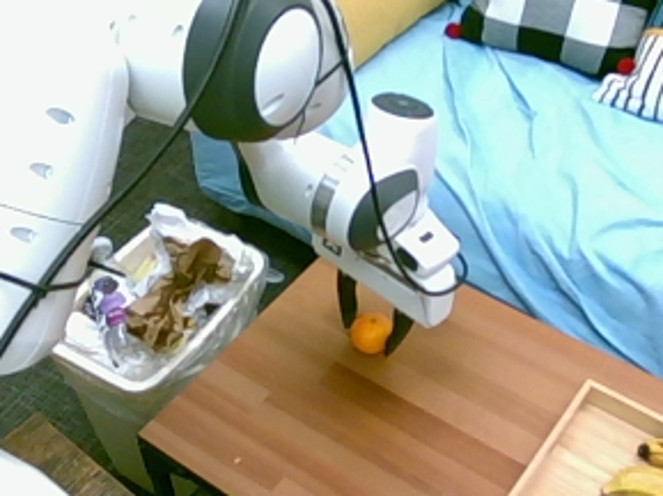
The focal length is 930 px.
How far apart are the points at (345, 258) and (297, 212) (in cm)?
20.0
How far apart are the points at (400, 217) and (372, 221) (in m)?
0.035
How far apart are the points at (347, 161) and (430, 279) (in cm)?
18.3
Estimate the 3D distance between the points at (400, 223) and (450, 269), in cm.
14.4
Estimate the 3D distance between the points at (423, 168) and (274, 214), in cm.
16.6
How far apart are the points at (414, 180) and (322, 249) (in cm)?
23.9
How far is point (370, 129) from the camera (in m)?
0.954
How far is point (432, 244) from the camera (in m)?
1.042
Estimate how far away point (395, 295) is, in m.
1.103
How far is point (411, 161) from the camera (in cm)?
95.5
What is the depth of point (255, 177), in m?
0.938
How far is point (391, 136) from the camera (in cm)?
94.2
